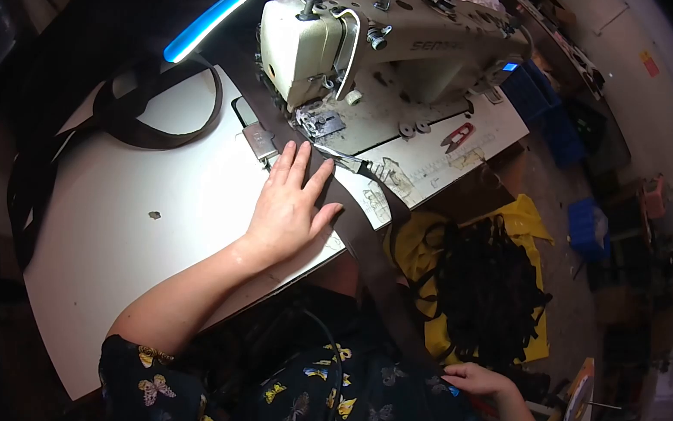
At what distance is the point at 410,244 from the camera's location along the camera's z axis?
1.186 meters

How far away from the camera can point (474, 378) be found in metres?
0.355

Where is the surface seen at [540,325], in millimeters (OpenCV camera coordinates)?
(1433, 738, 1314)

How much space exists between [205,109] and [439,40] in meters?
0.375

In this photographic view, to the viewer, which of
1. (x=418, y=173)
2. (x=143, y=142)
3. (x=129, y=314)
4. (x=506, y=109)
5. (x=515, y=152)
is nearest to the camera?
(x=129, y=314)

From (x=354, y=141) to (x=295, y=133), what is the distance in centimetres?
9.7

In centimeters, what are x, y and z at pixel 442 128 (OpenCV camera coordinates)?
(20.9, -16.5, 48.3)

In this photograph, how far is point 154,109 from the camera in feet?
1.167

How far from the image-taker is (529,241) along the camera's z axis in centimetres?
140.9

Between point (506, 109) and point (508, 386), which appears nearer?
point (508, 386)

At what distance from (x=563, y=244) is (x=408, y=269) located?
5.440 ft

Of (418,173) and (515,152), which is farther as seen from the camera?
(515,152)

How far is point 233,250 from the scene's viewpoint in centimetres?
28.7

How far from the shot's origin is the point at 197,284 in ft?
0.824

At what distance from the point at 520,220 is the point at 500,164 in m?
0.844

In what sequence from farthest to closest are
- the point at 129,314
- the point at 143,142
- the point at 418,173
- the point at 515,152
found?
the point at 515,152, the point at 418,173, the point at 143,142, the point at 129,314

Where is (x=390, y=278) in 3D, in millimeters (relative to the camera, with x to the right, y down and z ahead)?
(86, 105, 406)

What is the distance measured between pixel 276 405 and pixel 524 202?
1936 mm

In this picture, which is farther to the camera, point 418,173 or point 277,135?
point 418,173

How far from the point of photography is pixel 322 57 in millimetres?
228

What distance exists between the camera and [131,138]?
0.300 meters

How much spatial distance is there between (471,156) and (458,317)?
0.944m

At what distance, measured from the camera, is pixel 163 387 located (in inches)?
6.64
